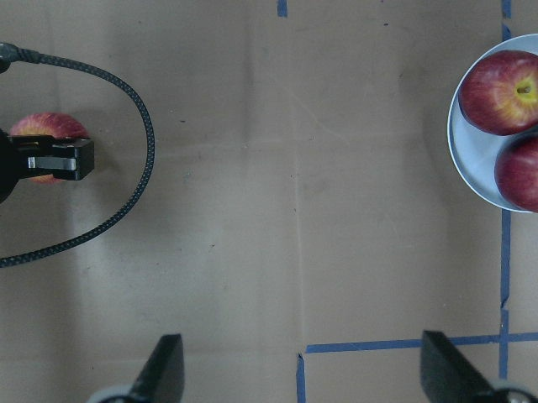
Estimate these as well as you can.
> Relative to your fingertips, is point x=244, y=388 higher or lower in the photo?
lower
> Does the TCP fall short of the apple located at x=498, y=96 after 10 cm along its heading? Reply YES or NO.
YES
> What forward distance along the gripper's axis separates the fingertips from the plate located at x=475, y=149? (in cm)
26.8
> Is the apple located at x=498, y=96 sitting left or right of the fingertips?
right
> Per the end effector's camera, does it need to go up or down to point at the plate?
up
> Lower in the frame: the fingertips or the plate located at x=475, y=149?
the fingertips
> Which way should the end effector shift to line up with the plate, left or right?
right
